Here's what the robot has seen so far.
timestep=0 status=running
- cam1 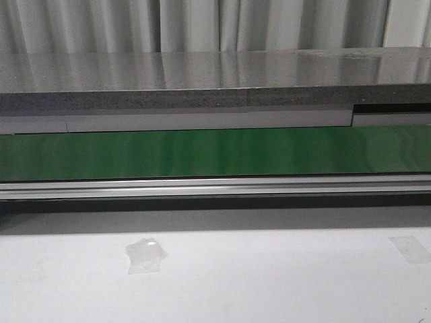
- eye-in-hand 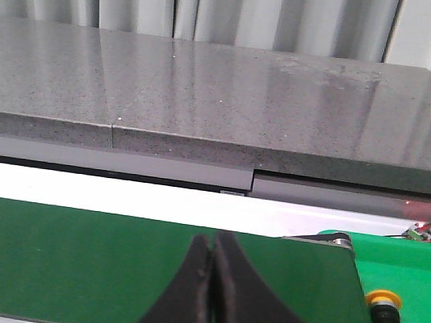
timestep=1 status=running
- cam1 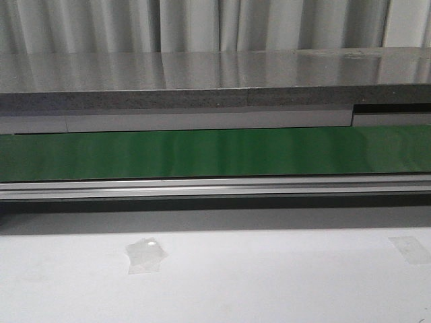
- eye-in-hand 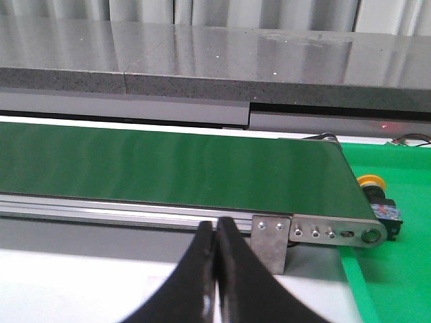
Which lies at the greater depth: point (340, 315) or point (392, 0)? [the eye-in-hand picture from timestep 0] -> point (392, 0)
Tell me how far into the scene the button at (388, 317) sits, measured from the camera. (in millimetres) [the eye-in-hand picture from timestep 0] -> 408
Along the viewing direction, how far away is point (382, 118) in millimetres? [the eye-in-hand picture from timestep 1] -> 582
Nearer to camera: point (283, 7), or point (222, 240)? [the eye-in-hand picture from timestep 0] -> point (222, 240)
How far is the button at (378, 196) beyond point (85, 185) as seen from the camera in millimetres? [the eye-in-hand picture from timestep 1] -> 61
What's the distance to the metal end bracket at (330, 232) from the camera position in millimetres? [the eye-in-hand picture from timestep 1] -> 285
